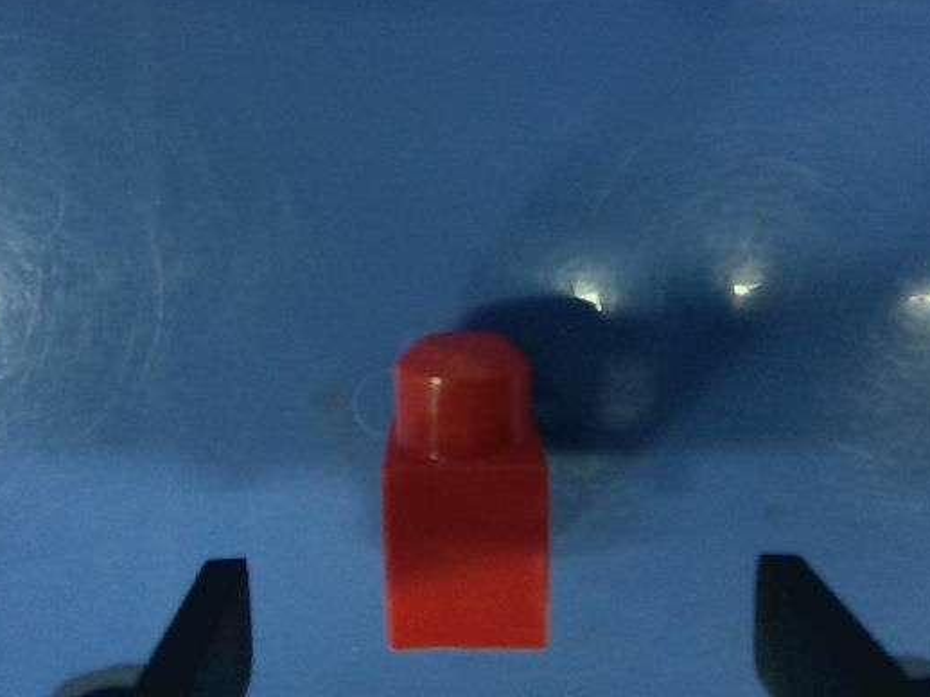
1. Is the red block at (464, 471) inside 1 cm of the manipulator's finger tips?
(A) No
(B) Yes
A
